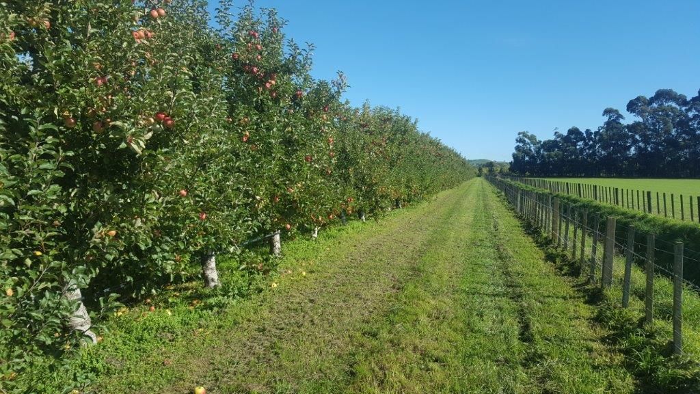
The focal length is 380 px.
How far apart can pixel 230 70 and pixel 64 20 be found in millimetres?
4067

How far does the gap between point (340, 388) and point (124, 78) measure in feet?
14.3

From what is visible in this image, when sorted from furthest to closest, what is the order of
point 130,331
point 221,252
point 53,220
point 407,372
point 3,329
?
point 221,252
point 130,331
point 407,372
point 53,220
point 3,329

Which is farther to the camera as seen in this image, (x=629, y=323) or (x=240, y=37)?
(x=240, y=37)

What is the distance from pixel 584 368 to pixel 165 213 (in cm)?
559

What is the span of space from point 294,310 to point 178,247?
2297 mm

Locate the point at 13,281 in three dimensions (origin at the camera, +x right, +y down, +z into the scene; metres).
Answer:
(-2.83, 0.71, 3.17)

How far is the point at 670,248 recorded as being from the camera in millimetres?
12148

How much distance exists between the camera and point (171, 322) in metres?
6.00

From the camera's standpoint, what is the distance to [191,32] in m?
6.95

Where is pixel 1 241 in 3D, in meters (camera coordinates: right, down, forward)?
(-2.82, 0.36, 3.05)

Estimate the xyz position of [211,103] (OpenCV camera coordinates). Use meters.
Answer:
(-2.18, -1.47, 5.96)

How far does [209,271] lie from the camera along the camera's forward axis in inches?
305

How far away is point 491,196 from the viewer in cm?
3912

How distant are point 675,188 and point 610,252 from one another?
43756 mm

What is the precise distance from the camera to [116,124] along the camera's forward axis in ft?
12.1

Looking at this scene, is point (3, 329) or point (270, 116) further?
point (270, 116)

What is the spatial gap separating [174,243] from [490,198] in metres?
34.5

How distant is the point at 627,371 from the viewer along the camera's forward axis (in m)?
4.61

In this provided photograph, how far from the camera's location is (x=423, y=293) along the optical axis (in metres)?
7.53

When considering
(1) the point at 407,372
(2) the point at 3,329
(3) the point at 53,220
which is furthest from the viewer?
(1) the point at 407,372

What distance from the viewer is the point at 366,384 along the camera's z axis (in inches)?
171

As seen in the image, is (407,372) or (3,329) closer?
(3,329)
